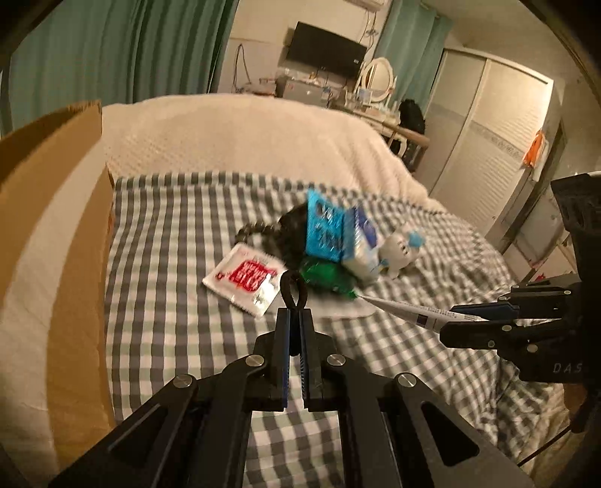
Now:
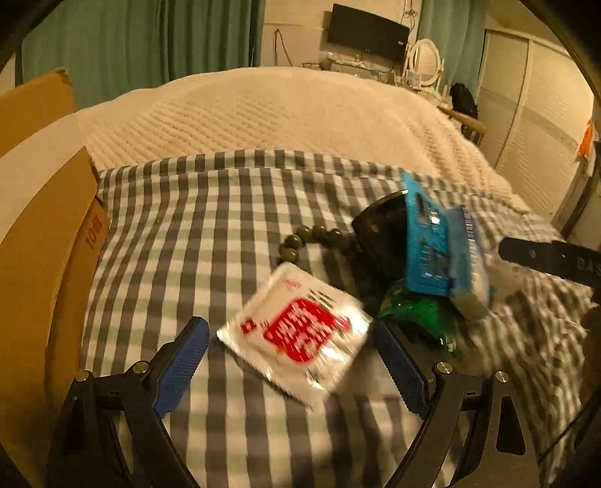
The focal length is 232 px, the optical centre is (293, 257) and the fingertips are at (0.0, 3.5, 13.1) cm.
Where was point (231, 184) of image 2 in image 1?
[203, 196]
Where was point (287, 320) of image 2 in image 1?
[241, 271]
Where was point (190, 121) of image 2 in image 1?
[170, 144]
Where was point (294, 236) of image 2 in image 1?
[244, 229]
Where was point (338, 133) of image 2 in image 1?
[281, 155]
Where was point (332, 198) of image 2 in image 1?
[269, 206]
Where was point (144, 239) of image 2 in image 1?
[146, 230]
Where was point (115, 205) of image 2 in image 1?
[117, 206]
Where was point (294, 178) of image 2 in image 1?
[244, 192]
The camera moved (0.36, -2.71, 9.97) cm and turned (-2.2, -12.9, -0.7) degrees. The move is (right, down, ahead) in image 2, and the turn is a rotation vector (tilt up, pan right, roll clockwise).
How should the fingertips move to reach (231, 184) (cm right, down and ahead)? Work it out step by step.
In image 1: (203, 196)
Lens distortion: too large to triangulate
Depth by eye ~ 18.8 cm
Right of the camera ~ -5.4 cm
Down from the camera ~ -6.3 cm
From the fingertips = (right, down, depth) - fingertips = (-5.4, -6.3, 18.8) - (0.0, 3.5, 13.1) = (-5.4, -9.8, 5.7) cm
Would the fingertips close on that exact spot? no
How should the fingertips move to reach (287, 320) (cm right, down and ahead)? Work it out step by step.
In image 1: (241, 271)
Lens distortion: small
Without the rotation = (241, 271) rotated by (2.2, 12.9, 0.7) degrees = (294, 262)
Shift in y = 262 - 320 = -58 px
Pixels from centre = 262 - 257 = 5 px
Depth = (focal length * move down - pixels from centre * move ahead) / shift = (232 * (-2.71) - 5 * 9.97) / (-58) = (-628.72 - 49.85) / (-58) = -678.57 / (-58) = 11.7 cm
Right of the camera = (x - centre x) * depth / focal length = (287 - 293) * 11.7 / 232 = -0.3 cm
Down from the camera = (y - centre y) * depth / focal length = (320 - 257) * 11.7 / 232 = 3.2 cm
From the fingertips = (right, down, depth) - fingertips = (-0.3, 3.2, 11.7) - (0.0, 3.5, 13.1) = (-0.3, -0.3, -1.4) cm
Would the fingertips close on that exact spot? yes
